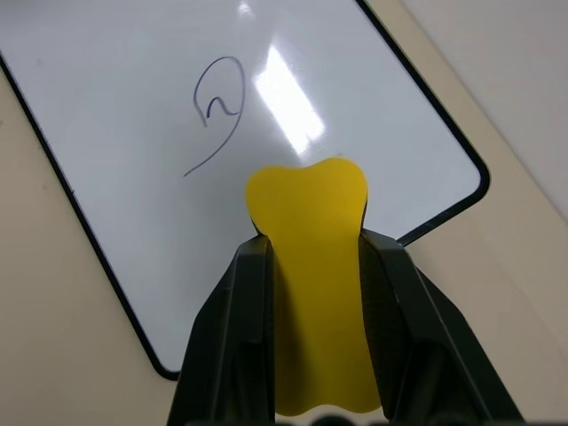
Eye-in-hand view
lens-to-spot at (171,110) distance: 20.0 cm
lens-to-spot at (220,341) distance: 6.2 cm
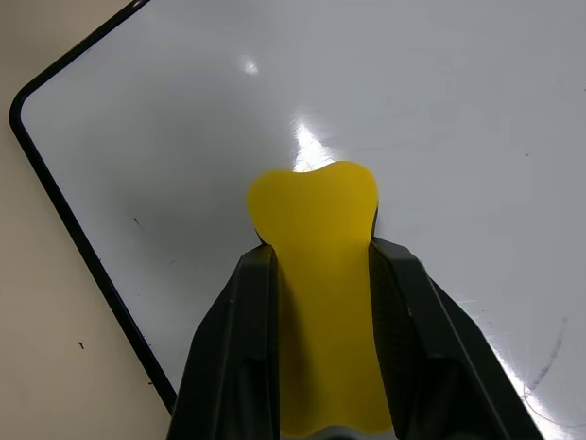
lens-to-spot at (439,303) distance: 6.9 cm
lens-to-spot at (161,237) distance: 11.6 cm
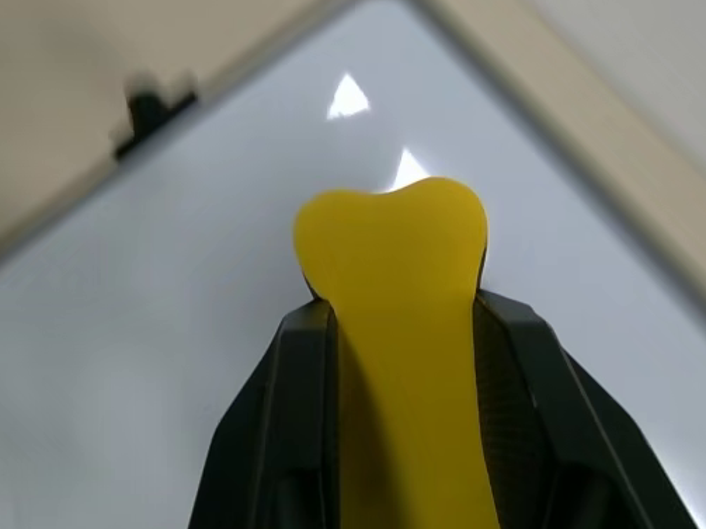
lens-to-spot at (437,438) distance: 9.2 cm
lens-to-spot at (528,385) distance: 6.9 cm
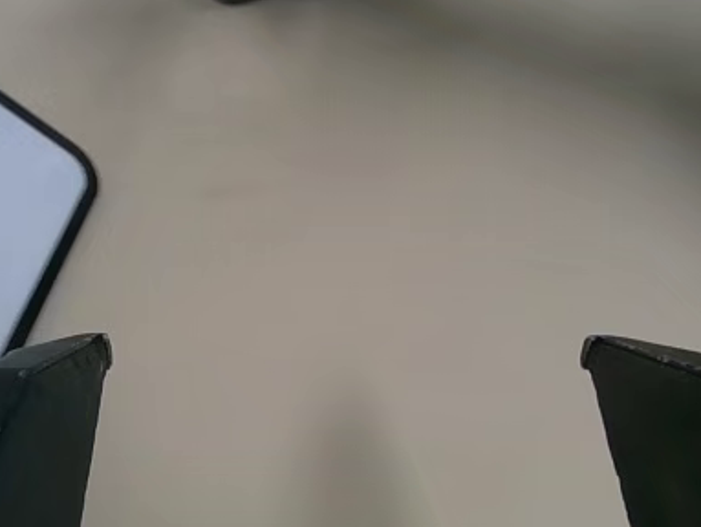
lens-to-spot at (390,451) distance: 16.7 cm
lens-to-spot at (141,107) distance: 25.9 cm
